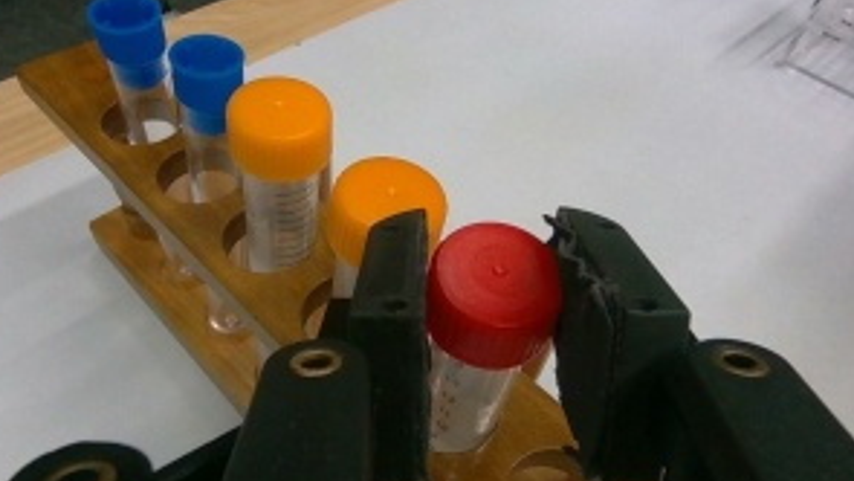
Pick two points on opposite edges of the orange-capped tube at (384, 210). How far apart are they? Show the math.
Actual size ~ 2.2 cm
Edge pixels: (331, 242), (436, 181)
Size in the image = sqrt((436 - 331)**2 + (242 - 181)**2) = 121 px
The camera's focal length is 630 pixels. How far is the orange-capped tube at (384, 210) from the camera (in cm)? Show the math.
Depth = focal length * actual size / size in the image = 630 * 2.2 / 121 = 11.5 cm
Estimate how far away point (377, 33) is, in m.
0.37
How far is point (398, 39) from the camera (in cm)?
37.2
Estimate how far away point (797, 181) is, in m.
0.32
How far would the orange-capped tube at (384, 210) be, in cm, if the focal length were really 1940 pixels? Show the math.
Depth = focal length * actual size / size in the image = 1940 * 2.2 / 121 = 35.3 cm
